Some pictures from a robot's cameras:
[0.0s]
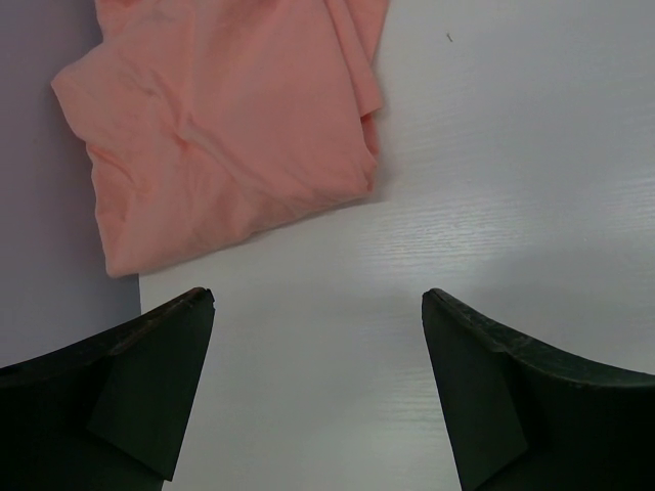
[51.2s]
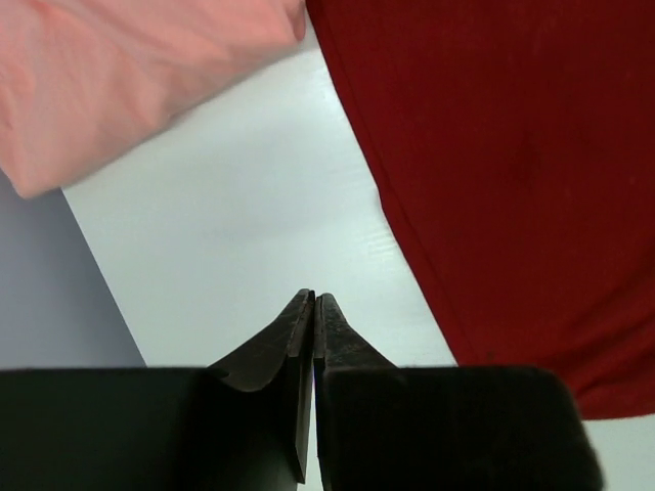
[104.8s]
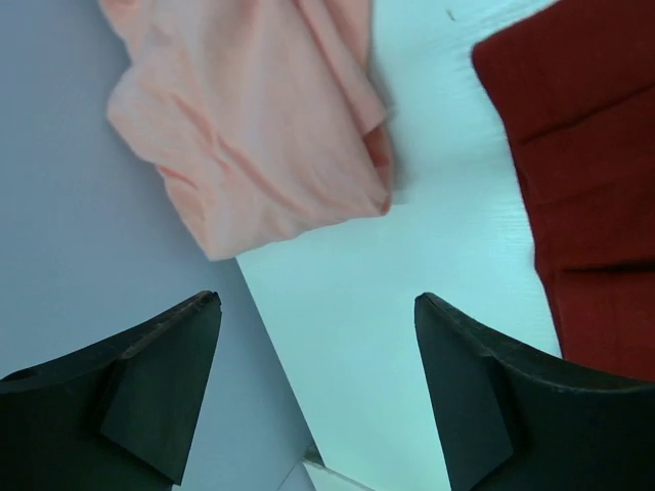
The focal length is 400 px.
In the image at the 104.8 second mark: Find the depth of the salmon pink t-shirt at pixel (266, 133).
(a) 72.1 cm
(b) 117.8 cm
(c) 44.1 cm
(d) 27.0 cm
(d) 27.0 cm
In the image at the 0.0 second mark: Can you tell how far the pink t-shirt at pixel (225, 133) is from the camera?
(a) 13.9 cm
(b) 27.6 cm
(b) 27.6 cm
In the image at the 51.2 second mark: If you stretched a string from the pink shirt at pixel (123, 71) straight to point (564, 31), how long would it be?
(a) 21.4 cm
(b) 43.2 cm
(a) 21.4 cm
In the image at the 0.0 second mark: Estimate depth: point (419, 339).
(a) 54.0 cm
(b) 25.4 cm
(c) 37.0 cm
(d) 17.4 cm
(b) 25.4 cm
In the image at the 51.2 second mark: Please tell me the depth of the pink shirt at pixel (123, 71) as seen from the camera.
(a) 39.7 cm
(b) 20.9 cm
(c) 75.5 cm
(b) 20.9 cm
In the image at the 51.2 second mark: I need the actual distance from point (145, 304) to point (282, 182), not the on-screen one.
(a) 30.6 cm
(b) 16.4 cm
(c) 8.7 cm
(b) 16.4 cm
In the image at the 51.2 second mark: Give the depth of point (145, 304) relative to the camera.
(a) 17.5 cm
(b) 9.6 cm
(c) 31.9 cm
(c) 31.9 cm
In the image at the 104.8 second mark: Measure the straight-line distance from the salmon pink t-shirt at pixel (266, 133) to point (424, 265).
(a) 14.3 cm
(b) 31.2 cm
(a) 14.3 cm
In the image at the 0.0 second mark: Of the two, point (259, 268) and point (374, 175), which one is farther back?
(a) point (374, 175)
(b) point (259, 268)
(b) point (259, 268)
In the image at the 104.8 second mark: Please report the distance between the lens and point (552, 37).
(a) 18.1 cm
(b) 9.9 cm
(a) 18.1 cm
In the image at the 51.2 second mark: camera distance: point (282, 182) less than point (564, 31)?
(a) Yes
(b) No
(b) No
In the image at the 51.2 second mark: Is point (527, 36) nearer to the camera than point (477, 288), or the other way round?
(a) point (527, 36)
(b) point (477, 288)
(a) point (527, 36)
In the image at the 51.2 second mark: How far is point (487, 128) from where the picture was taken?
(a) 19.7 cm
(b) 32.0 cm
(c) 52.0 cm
(a) 19.7 cm
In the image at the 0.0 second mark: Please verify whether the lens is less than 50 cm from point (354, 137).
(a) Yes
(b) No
(a) Yes
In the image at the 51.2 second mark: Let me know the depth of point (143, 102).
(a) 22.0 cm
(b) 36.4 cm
(a) 22.0 cm
